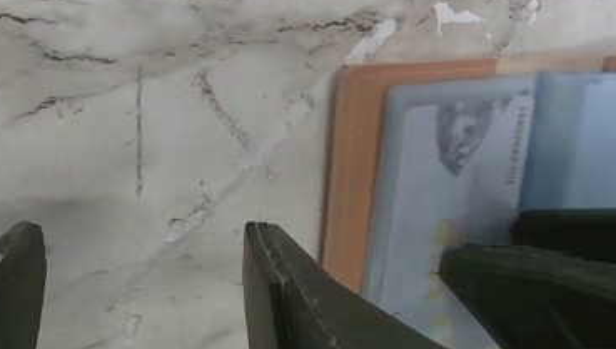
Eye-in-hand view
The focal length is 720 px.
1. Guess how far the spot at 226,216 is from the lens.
19.4 cm.
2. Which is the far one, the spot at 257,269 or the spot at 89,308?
The spot at 89,308.
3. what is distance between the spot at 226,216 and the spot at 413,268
6.2 cm.
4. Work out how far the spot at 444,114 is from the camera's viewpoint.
21.5 cm.
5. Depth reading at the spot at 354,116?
20.5 cm.
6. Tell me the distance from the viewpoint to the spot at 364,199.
21.2 cm.
